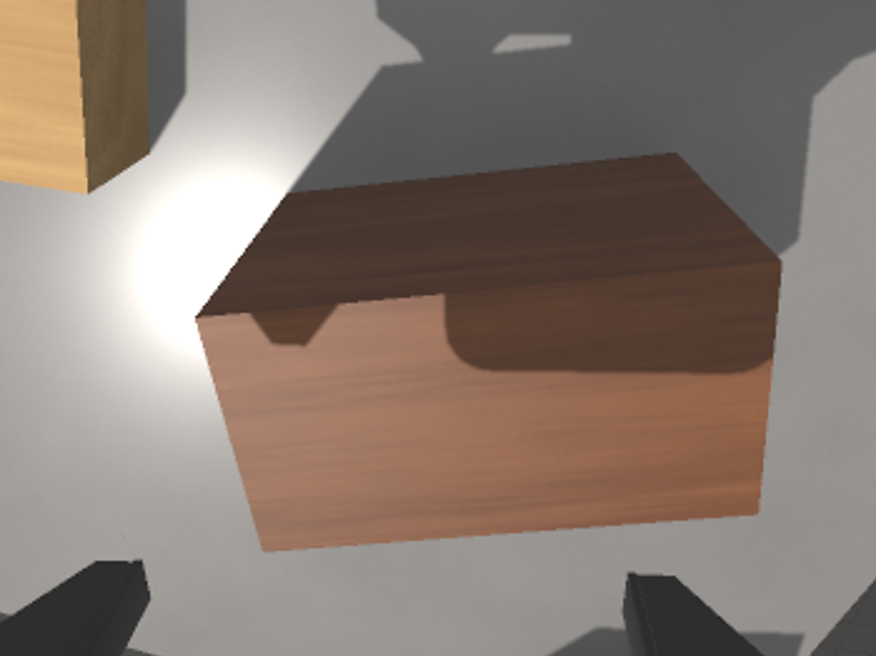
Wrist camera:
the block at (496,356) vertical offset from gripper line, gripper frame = Up: 1 cm.
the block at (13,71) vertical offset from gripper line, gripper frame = Up: 5 cm.
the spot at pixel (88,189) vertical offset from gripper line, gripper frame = Up: 3 cm.
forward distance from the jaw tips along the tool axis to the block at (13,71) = 7 cm.
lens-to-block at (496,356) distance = 12 cm.
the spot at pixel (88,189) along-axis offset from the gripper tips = 8 cm.
